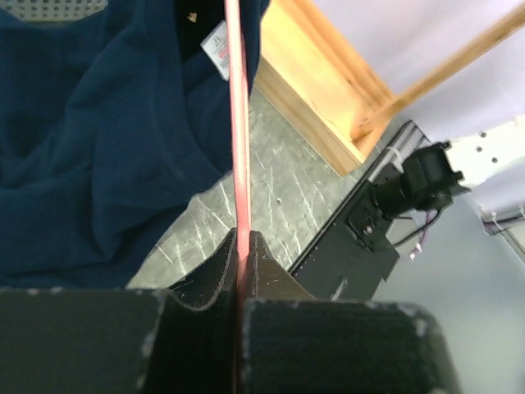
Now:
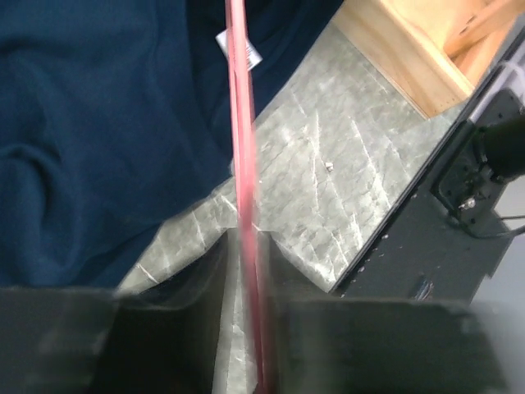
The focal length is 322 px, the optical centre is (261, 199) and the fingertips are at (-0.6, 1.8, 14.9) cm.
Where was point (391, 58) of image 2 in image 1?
[317, 138]
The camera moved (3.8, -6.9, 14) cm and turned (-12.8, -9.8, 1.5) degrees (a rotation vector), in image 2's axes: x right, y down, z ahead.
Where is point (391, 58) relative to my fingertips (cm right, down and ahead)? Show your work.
Same point in image 1: (317, 138)
Lens distortion: small, but there's too little parallax to triangulate reliably
Depth ≈ 31.9 cm
Right of the camera ≈ 13.1 cm
Down from the camera ≈ -14.1 cm
From the fingertips = (right, down, depth) - fingertips = (13.1, -14.1, 31.9) - (-0.6, 1.8, 14.9) = (13.7, -15.9, 17.0) cm
Is that point where the fingertips would close? no
